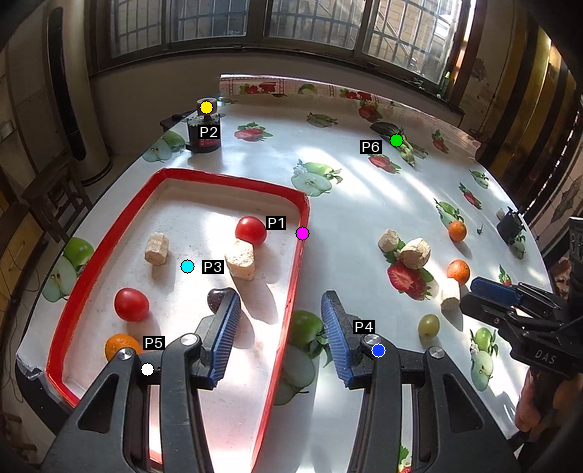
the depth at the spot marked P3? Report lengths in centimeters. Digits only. 21.7
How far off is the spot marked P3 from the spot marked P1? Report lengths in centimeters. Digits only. 12.5
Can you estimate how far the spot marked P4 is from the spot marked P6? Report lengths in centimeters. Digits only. 55.4
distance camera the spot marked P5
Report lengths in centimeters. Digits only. 6.3
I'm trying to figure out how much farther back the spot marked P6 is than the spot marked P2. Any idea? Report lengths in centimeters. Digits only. 17.0
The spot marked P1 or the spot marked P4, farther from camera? spot marked P1
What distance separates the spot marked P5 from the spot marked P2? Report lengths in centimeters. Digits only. 35.5
